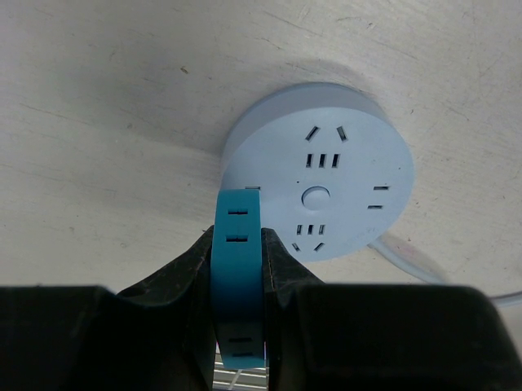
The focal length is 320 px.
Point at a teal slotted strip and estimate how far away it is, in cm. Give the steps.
Location: (237, 220)
Opposite edges: (233, 190), (239, 369)
Span in the image = √((239 - 233)² + (369 - 190)²) = 179 px
Physical span ≈ 6.6 cm
Depth = focal length × physical span / span in the image = 320 × 6.6 / 179 = 11.8 cm
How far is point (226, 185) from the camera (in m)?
0.16
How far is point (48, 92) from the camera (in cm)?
15.7
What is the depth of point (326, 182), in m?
0.16
